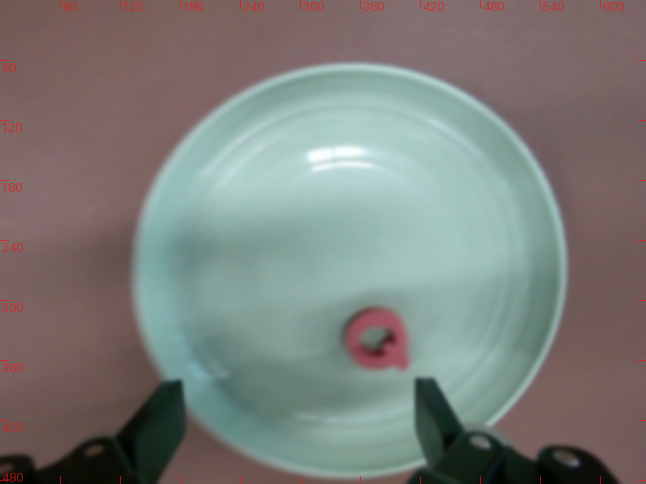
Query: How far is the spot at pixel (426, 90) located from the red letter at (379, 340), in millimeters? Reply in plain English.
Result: Between the spot at pixel (426, 90) and the red letter at (379, 340), the distance is 123 millimeters.
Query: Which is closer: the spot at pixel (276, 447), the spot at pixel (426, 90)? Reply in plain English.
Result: Between the spot at pixel (276, 447) and the spot at pixel (426, 90), the one more in the foreground is the spot at pixel (426, 90).
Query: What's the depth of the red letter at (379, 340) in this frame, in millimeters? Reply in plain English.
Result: Relative to the camera, the red letter at (379, 340) sits at a depth of 204 millimeters.
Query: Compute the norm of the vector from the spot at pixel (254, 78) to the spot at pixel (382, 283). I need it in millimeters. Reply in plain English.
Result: The vector from the spot at pixel (254, 78) to the spot at pixel (382, 283) has a length of 119 millimeters.
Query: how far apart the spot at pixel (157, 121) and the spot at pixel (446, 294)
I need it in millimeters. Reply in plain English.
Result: The segment joining the spot at pixel (157, 121) and the spot at pixel (446, 294) has a length of 168 millimeters.
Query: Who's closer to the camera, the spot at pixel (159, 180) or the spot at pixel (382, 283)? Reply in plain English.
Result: The nearer to the camera, of the spot at pixel (159, 180) and the spot at pixel (382, 283), is the spot at pixel (159, 180).
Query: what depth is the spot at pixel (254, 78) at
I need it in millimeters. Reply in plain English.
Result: From where the picture was taken, the spot at pixel (254, 78) is about 186 millimeters away.
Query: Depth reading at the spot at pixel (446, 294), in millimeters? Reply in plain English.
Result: In this image, the depth of the spot at pixel (446, 294) is roughly 201 millimeters.
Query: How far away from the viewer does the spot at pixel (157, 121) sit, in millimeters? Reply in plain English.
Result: The spot at pixel (157, 121) has a depth from the camera of 189 millimeters.
